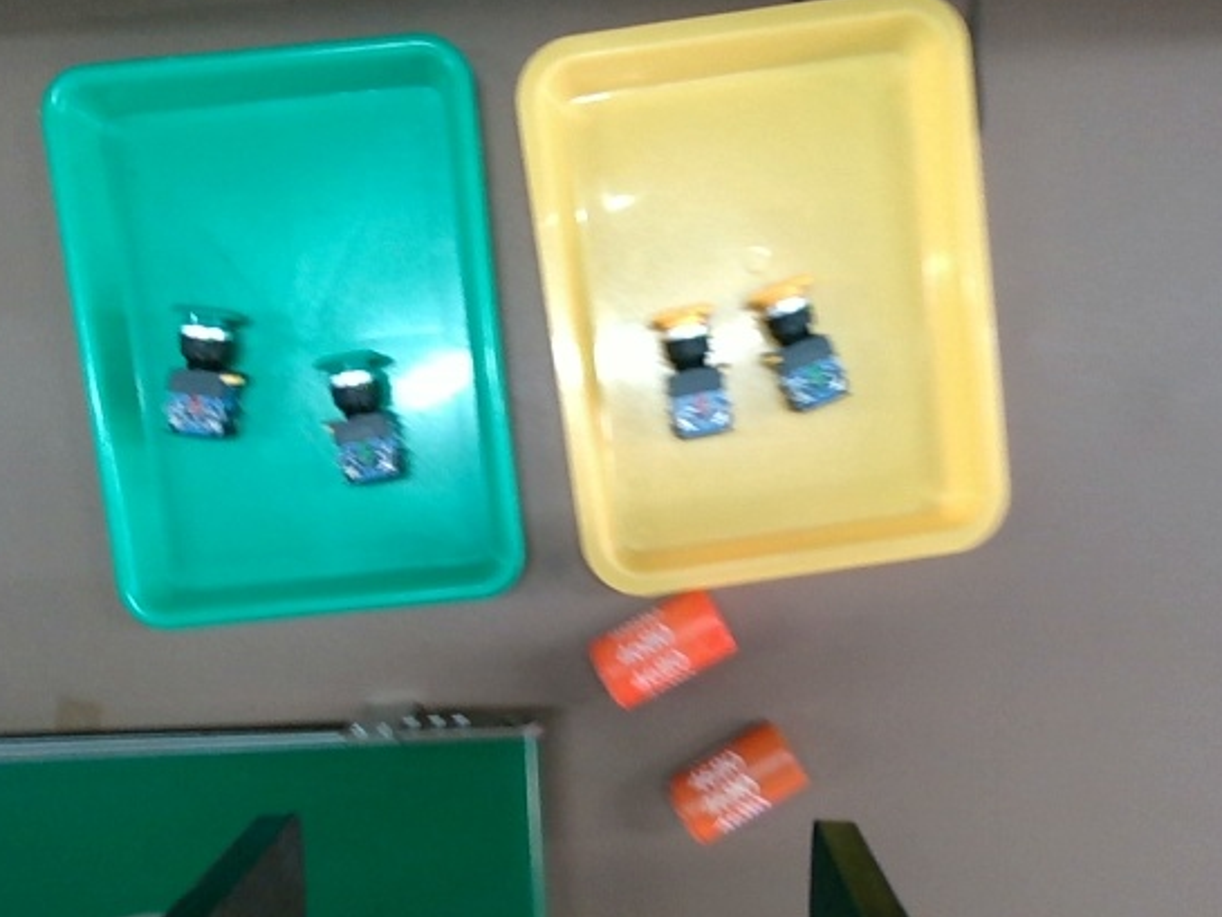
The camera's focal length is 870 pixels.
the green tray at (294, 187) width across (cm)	25
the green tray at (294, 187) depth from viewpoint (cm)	54
